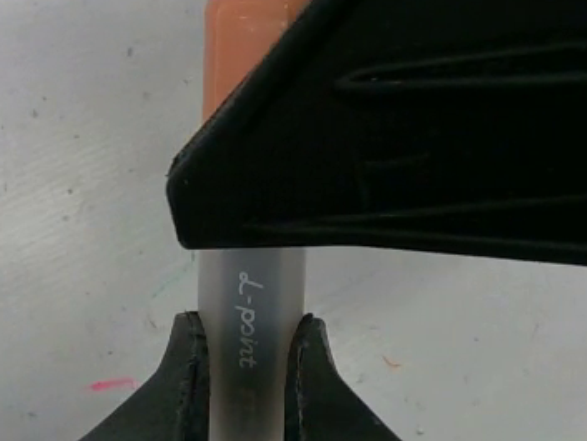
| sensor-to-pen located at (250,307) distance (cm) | 13.2 |
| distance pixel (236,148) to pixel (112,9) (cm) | 18.4 |
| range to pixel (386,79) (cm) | 8.7 |
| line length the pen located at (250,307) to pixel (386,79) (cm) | 6.1 |
